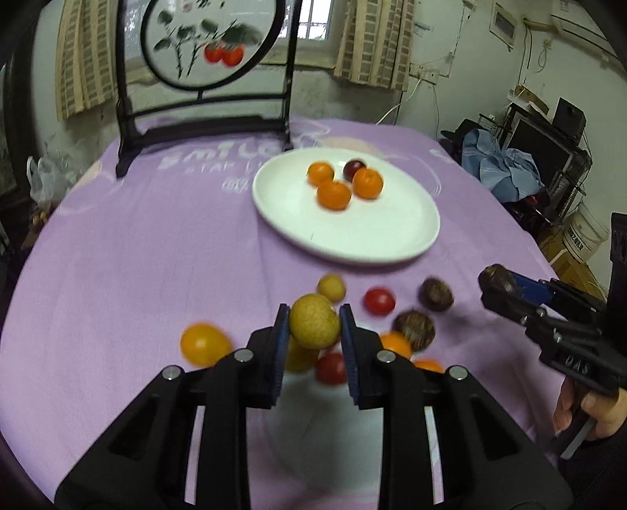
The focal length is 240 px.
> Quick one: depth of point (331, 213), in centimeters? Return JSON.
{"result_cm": 31.3}
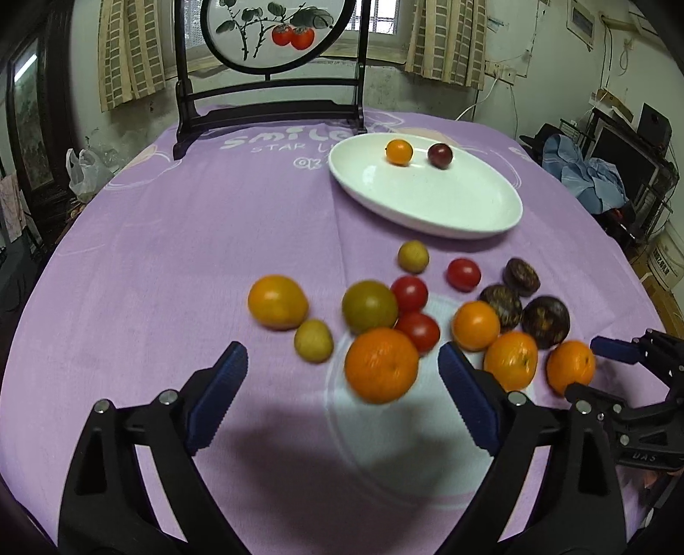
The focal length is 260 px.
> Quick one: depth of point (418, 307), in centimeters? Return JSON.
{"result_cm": 18.1}
